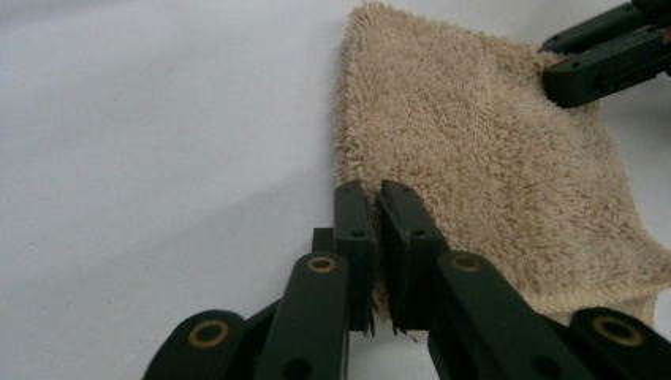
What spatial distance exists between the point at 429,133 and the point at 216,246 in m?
0.081

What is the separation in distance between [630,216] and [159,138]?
17.9 cm

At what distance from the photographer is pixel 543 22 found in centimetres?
20.3

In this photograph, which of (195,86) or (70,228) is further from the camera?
(195,86)

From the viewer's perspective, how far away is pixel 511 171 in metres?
0.122

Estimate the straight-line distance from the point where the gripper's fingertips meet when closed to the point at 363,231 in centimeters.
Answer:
3.7

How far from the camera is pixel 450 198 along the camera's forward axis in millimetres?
109

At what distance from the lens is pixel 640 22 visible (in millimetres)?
147

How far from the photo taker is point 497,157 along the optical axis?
124mm

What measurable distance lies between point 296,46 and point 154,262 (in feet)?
0.337

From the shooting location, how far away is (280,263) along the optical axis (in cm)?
11.2

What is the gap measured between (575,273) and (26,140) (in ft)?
0.589

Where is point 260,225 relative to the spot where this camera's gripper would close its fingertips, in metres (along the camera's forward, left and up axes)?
(0.002, 0.035, -0.004)

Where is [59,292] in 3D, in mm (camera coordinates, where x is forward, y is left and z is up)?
(94, 77, -28)

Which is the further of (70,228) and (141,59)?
(141,59)

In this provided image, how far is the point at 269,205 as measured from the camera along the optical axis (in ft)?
0.390

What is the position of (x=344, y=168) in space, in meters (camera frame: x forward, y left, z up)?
(0.118, -0.003, 0.007)

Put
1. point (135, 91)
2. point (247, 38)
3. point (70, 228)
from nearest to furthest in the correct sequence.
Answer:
1. point (70, 228)
2. point (135, 91)
3. point (247, 38)

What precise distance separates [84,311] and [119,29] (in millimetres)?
103

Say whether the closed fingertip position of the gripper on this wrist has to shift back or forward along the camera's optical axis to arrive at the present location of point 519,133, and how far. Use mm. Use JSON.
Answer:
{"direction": "forward", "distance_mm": 19}

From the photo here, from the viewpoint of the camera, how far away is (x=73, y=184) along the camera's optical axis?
0.347 ft

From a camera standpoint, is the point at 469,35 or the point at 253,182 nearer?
the point at 253,182

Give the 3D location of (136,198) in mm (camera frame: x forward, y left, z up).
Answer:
(109, 63, -3)

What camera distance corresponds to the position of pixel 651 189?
170 millimetres

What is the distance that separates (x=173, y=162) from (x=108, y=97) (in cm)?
3.4

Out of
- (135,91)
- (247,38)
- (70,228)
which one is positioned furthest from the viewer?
(247,38)

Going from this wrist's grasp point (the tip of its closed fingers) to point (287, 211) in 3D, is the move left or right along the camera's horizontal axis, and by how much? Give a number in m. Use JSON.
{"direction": "left", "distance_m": 0.027}
